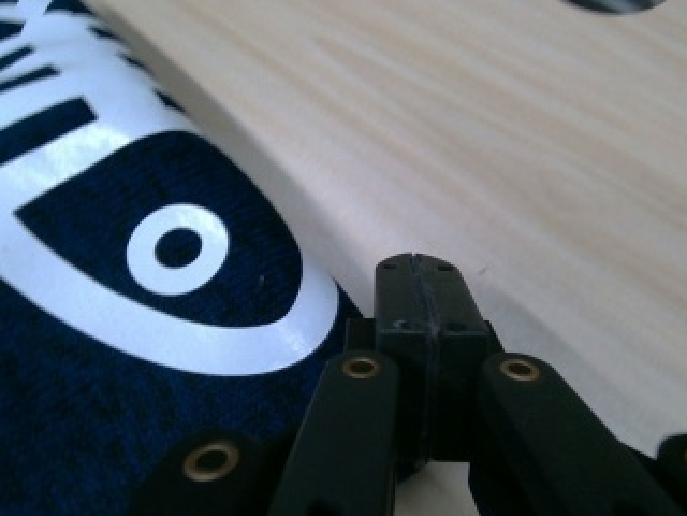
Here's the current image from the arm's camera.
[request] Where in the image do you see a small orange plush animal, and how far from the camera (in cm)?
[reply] small orange plush animal not visible
